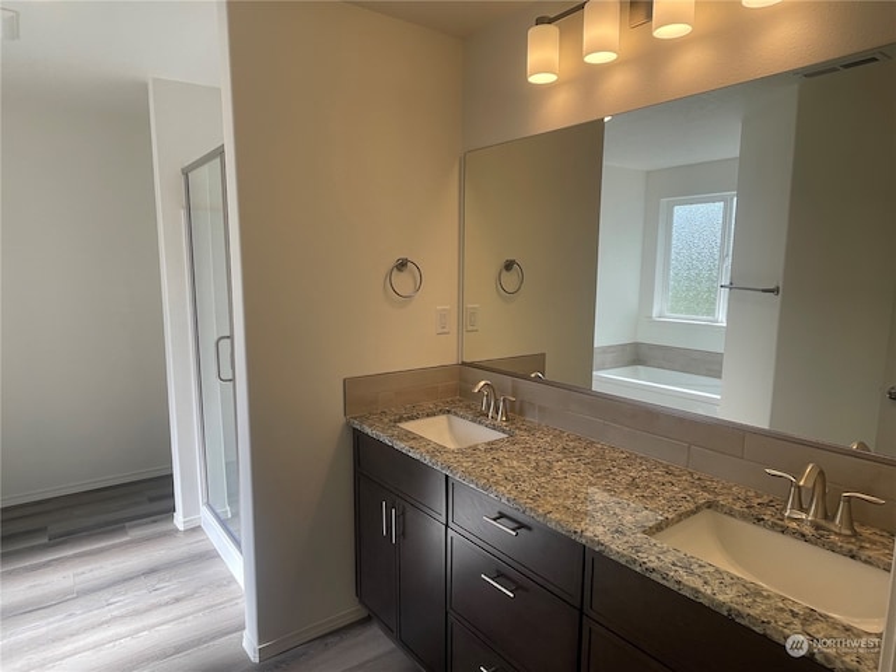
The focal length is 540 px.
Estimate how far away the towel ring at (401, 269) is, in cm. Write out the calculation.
Opposite edges: (404, 256), (404, 299)
Real size ≈ 17.8 cm
Apparent size = 299 - 256 = 43 px
Distance = focal length · real size / apparent size = 540 · 17.8 / 43 = 223.5 cm
